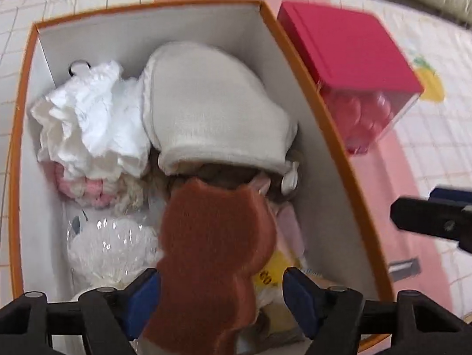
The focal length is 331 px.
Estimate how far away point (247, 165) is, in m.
0.221
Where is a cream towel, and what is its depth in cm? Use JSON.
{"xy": [216, 109], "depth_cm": 24.1}
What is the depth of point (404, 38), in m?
0.475
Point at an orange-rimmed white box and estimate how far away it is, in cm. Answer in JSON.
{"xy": [313, 87], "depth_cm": 22.1}
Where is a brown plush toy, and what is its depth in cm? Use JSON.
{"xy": [207, 251], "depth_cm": 19.4}
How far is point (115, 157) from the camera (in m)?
0.221
